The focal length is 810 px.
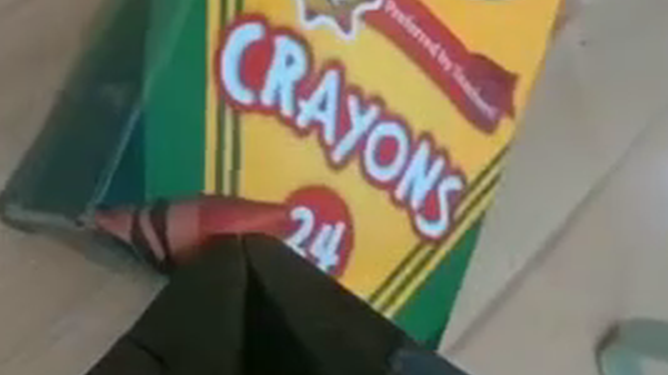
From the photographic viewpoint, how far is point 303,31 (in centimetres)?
11.6

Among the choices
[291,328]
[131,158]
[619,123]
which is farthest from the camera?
[619,123]

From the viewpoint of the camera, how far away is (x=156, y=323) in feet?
0.25

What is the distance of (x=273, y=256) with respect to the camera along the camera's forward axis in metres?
0.10

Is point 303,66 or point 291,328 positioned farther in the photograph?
point 303,66

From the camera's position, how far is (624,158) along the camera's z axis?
24.2cm

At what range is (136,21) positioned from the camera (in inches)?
4.32

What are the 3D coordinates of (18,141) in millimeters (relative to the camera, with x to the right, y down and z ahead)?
(-47, -7, 115)

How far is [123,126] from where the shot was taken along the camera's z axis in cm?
10.2

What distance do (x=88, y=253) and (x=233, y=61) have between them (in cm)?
3.8

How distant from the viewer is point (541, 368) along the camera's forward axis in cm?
21.7

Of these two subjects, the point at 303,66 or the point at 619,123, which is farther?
the point at 619,123

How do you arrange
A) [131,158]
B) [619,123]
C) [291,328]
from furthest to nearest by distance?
[619,123] → [131,158] → [291,328]

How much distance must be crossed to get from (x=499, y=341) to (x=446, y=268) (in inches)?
2.80

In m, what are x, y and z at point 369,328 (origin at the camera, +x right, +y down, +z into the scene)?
(0.003, 0.013, 0.080)

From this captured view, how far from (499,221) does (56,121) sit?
118 mm

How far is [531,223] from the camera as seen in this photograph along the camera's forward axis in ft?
0.69

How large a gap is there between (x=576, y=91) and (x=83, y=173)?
15.4 cm

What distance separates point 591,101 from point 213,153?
0.484 ft

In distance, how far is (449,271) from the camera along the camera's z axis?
14.0 cm

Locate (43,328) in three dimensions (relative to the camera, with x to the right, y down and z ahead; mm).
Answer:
(-44, 22, 120)

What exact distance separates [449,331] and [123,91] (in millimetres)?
109

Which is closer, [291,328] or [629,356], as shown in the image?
[291,328]
